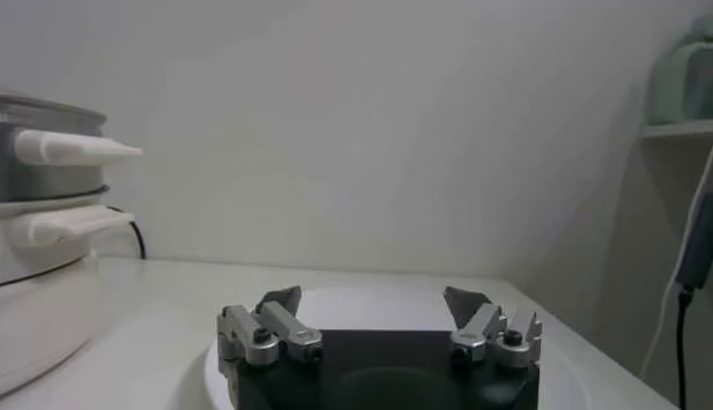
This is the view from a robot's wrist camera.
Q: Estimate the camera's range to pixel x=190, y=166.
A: 64.1 centimetres from the camera.
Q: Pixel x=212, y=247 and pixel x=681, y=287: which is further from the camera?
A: The more distant is pixel x=212, y=247.
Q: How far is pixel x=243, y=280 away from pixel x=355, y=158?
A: I'd say 26.9 centimetres.
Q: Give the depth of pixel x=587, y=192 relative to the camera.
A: Somewhere near 67.8 centimetres.
